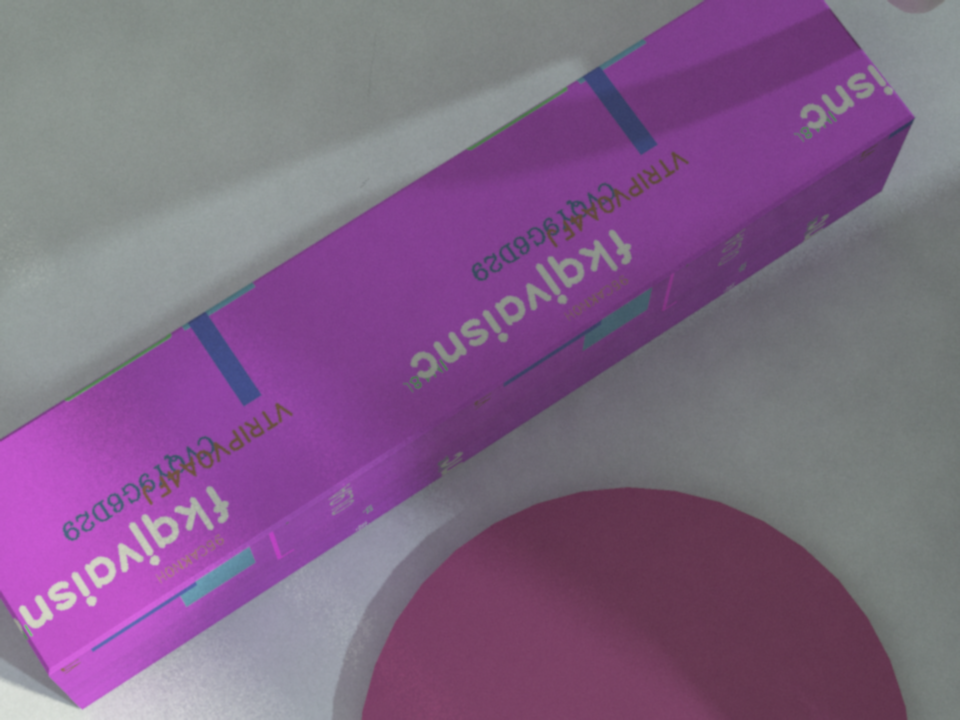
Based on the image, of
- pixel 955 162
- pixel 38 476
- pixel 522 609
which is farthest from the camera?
pixel 955 162

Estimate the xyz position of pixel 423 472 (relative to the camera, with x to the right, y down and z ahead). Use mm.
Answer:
(-11, 21, 462)

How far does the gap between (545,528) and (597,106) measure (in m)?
0.08

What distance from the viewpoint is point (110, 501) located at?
432 mm

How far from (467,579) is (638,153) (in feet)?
0.29

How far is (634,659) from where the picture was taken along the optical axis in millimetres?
461

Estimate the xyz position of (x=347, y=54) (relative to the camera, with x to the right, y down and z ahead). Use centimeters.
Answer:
(-2.7, -6.3, 50.1)

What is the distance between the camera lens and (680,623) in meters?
0.46

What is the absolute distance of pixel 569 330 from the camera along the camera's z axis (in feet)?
1.45

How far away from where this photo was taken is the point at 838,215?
487 mm

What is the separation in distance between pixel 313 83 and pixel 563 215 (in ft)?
0.25

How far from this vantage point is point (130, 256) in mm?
488

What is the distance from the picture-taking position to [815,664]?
18.13 inches

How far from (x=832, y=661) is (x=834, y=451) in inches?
1.67

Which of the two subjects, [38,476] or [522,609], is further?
[522,609]

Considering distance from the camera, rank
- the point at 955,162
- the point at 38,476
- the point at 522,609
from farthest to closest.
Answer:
the point at 955,162 → the point at 522,609 → the point at 38,476

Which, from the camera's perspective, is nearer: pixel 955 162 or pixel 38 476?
pixel 38 476

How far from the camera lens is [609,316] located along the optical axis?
1.459 ft

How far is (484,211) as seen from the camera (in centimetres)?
44.8

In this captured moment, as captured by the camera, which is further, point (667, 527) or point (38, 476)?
point (667, 527)

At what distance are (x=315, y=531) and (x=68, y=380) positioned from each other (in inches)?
2.56

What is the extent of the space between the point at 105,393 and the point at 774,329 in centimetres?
13.4

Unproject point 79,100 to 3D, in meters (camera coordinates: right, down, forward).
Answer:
(-0.082, -0.053, 0.498)
